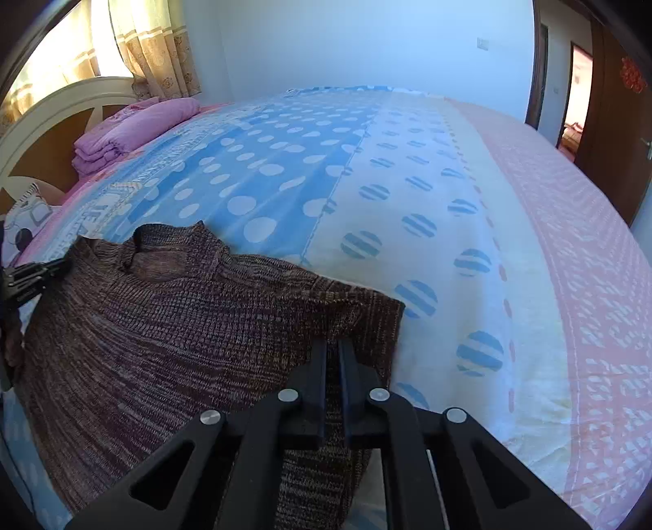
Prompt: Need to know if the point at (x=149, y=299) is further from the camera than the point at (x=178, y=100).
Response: No.

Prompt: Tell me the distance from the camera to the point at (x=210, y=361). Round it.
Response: In camera coordinates, the point at (x=210, y=361) has a depth of 13 cm.

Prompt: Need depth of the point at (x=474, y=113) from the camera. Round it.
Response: From the lens, the point at (x=474, y=113) is about 55 cm away.

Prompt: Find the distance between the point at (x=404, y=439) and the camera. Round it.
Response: The picture puts the point at (x=404, y=439) at a depth of 6 cm.

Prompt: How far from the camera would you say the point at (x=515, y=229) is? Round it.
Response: The range from the camera to the point at (x=515, y=229) is 20 cm.

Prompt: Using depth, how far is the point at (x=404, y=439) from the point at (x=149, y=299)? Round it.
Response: From the point at (x=404, y=439) to the point at (x=149, y=299) it is 19 cm.

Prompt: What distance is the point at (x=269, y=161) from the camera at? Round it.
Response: Judging by eye, the point at (x=269, y=161) is 31 cm from the camera.

